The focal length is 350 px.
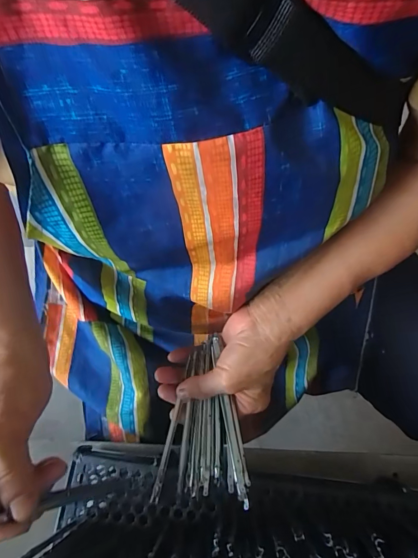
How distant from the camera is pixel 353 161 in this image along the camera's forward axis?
21.1cm

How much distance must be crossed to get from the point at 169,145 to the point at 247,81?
48mm

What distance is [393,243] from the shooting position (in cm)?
29.1

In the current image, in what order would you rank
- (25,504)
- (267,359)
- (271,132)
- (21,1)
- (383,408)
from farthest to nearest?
1. (383,408)
2. (267,359)
3. (25,504)
4. (271,132)
5. (21,1)

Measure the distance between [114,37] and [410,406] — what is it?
1.521 feet

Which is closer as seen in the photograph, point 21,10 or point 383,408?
point 21,10

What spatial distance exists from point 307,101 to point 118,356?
321mm

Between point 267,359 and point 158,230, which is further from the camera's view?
point 267,359

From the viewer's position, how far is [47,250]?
0.408 meters

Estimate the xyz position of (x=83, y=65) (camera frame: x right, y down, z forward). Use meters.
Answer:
(-0.053, -0.091, 0.156)

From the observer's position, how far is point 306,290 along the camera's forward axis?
0.300 meters

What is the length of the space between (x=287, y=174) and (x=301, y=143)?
18 mm

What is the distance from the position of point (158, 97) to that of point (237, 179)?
5.7 centimetres

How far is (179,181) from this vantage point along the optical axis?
0.197 m

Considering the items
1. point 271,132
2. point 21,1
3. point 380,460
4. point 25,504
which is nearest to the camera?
point 21,1

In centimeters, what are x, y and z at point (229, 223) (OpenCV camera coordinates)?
(1.4, -3.5, 22.9)

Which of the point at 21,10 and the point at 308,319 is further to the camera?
the point at 308,319

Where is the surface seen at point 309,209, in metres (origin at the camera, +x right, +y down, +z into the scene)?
(0.066, -0.045, 0.230)

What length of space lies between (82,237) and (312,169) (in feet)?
0.482

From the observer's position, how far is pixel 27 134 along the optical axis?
0.572ft

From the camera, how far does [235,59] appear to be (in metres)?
0.165

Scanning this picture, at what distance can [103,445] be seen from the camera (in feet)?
1.330

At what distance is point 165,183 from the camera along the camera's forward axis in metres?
0.199
